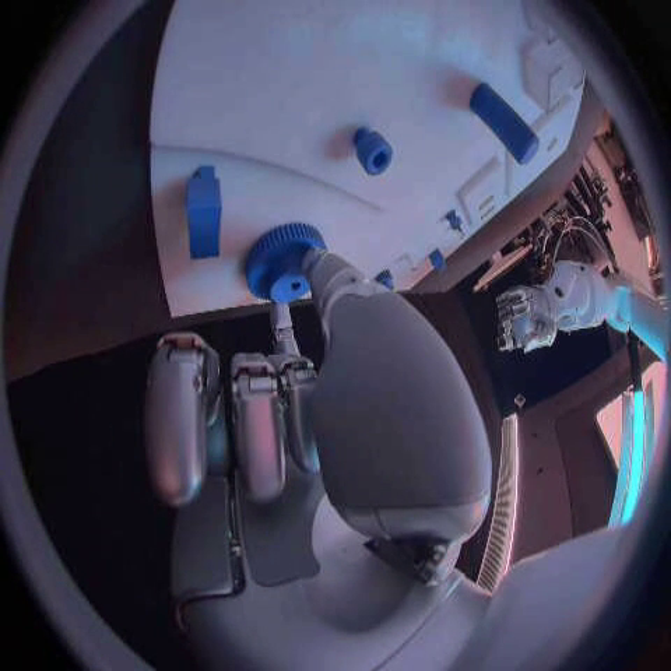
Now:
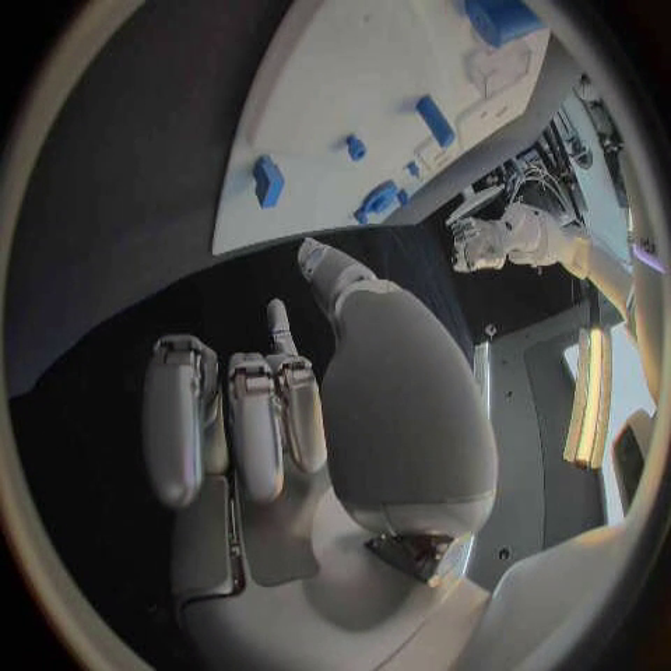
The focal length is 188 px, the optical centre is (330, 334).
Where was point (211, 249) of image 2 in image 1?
[168, 309]
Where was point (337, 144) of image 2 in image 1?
[339, 149]
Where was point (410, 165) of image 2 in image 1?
[449, 215]
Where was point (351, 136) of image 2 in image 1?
[361, 129]
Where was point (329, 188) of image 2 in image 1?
[337, 237]
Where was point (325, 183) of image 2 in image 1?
[329, 229]
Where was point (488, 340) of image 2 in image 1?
[517, 411]
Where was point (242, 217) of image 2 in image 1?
[200, 271]
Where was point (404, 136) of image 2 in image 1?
[447, 161]
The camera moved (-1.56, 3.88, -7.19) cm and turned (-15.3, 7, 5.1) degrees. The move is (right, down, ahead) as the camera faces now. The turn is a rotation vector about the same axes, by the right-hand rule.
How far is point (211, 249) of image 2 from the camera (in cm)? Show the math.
Same point in image 1: (168, 309)
Lens distortion: too large to triangulate
Estimated depth ≈ 16.3 cm
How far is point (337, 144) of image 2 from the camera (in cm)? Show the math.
Same point in image 1: (339, 149)
Lens distortion: small
Corrected for the turn = (339, 149) rotated by (15.3, -7, -5.1) degrees = (288, 9)
Parallax in y = 9 - 144 = -135 px
Pixels from centre = 9 - 334 = -325 px
Depth = (focal length * move down - pixels from centre * move ahead) / parallax = (188 * 3.88 - (-325) * (-7.19)) / (-135) = (729.44 - 2336.75) / (-135) = -1607.31 / (-135) = 11.9 cm
